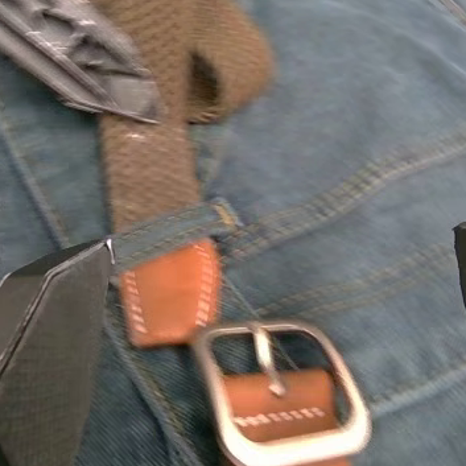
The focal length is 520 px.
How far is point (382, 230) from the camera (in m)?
0.19
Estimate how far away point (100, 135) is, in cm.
18.3
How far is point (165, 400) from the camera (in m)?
0.14
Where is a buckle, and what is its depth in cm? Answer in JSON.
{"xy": [272, 456], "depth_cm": 12.2}
